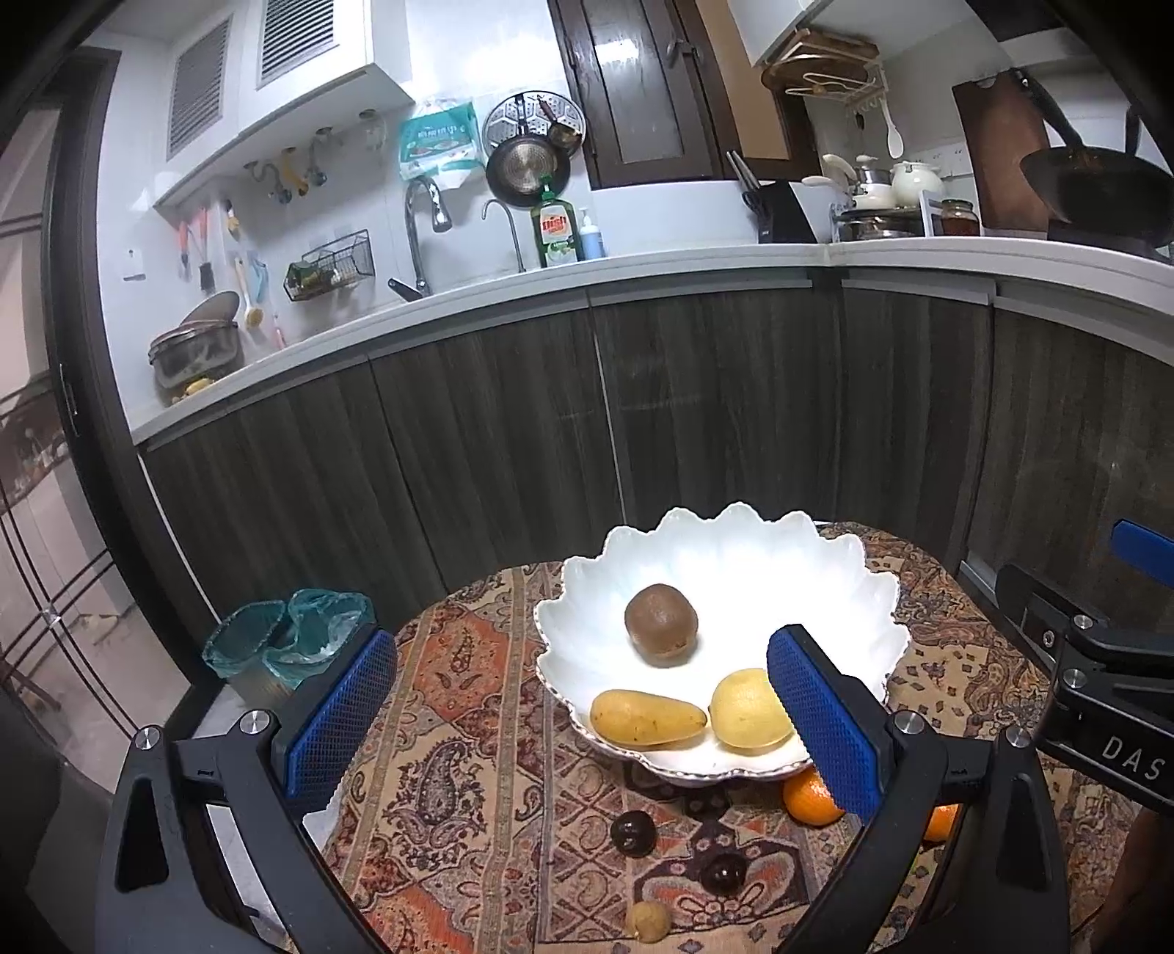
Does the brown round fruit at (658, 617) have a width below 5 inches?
Yes
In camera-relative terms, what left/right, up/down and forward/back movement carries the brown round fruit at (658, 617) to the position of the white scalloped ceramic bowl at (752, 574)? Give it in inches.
right 4.0; up 0.8; forward 2.6
